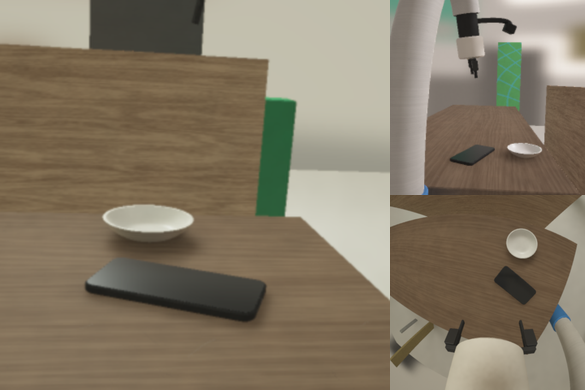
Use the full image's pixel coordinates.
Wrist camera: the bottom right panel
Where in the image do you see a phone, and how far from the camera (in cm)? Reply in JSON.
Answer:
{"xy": [514, 285], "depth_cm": 34.9}

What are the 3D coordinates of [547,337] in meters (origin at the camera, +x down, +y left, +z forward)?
(0.707, -0.923, 1.289)

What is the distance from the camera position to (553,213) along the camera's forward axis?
1.456ft

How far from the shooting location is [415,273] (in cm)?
46.0

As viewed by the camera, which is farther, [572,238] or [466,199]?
[572,238]

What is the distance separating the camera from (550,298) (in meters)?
0.338

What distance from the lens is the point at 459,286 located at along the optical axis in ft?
1.353

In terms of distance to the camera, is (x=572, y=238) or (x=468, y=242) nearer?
(x=468, y=242)

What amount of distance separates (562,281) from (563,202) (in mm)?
463

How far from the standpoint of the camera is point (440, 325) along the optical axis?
1.722 feet

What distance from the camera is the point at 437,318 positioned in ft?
1.682

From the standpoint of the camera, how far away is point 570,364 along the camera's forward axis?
0.150 metres

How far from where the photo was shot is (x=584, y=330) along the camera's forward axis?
3.574 ft

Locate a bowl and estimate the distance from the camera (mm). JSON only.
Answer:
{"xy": [521, 243], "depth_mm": 301}

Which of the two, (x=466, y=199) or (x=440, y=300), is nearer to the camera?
(x=440, y=300)

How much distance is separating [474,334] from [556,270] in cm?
46.4

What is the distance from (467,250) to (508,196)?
50.1 centimetres

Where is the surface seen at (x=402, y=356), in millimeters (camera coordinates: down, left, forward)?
(944, 1307, 943)

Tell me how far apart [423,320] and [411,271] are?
5.940 feet
